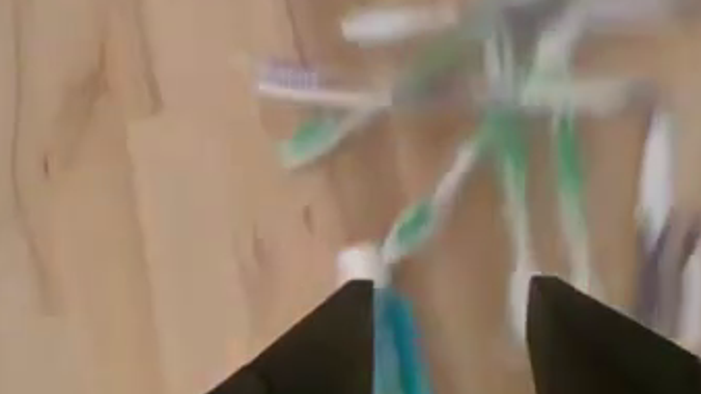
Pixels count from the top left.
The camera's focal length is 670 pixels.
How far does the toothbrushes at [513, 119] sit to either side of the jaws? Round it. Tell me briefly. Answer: Should be 0.05m right.
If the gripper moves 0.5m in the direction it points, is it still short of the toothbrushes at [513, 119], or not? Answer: No
